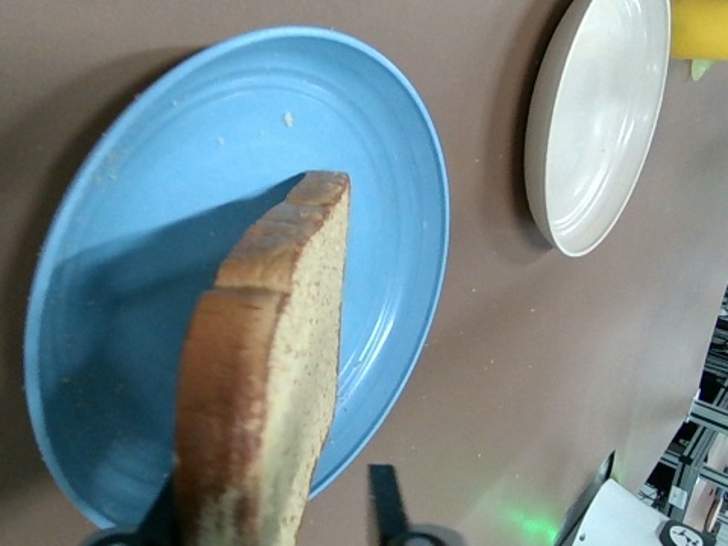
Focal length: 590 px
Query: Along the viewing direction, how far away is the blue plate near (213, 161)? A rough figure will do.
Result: 20cm
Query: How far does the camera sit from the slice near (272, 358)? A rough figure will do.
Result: 11cm
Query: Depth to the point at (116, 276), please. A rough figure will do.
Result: 18cm
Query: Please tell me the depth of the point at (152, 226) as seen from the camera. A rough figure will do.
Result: 18cm
